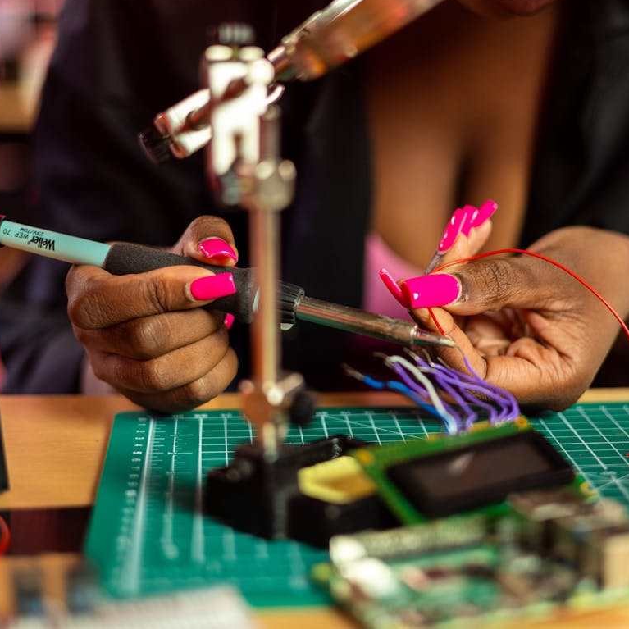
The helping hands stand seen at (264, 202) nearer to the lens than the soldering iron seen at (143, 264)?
Yep
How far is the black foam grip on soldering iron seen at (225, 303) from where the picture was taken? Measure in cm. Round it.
64
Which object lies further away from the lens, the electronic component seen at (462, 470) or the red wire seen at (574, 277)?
red wire
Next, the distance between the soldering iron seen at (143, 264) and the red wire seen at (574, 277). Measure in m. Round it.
0.19
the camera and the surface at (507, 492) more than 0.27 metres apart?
Yep
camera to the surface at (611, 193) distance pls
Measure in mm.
900
